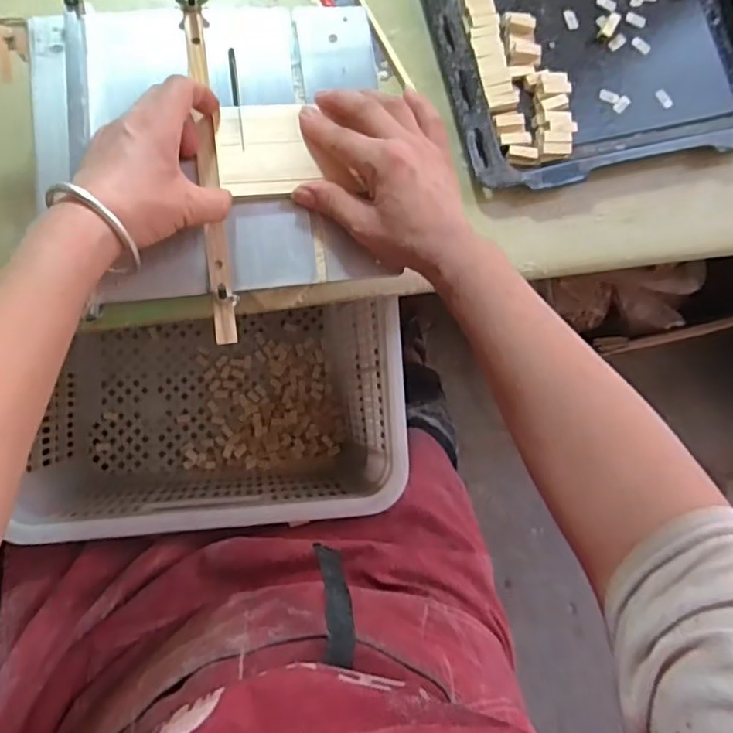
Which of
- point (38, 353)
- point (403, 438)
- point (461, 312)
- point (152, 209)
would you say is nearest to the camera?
point (38, 353)

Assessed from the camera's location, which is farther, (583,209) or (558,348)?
(583,209)

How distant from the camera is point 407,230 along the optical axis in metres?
0.412

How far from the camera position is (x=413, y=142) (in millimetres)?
421

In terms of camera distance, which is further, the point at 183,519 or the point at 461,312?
the point at 183,519

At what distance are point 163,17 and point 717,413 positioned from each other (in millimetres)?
1380

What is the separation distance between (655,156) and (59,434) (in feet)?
2.489

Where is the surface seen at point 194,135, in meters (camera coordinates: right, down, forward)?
(-0.130, -0.174, 0.432)

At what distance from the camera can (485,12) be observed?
1.879 feet

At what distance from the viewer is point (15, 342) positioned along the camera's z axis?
0.963 feet

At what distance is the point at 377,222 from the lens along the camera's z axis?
42.1cm

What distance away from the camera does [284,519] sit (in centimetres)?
63.2

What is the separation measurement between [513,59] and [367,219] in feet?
0.962

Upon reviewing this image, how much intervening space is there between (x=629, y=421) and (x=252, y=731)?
0.262 m

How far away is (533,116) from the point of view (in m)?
0.596

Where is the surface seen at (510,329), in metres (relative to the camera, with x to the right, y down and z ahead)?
(0.088, -0.025, 0.389)

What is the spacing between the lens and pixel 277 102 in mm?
459

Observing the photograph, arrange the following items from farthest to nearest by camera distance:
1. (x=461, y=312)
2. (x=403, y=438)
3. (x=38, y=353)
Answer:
1. (x=403, y=438)
2. (x=461, y=312)
3. (x=38, y=353)

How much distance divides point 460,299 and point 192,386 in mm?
595

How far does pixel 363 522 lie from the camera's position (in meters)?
0.640

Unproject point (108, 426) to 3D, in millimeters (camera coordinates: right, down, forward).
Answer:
(-379, 86, 872)

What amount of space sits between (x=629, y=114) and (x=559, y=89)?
0.090m

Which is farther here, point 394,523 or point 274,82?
point 394,523
